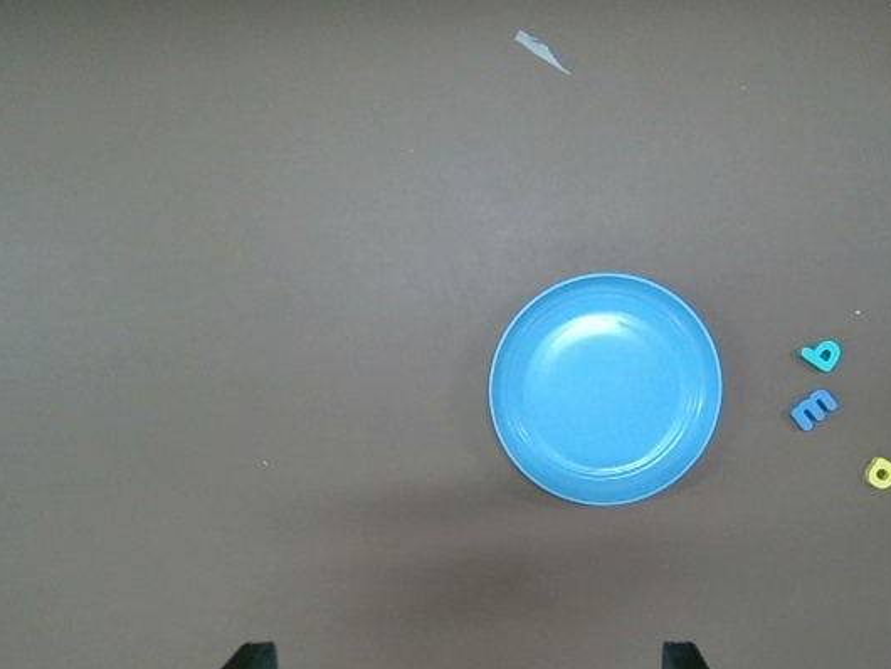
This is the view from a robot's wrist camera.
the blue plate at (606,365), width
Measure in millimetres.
195 millimetres
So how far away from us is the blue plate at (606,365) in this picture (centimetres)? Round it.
57 centimetres
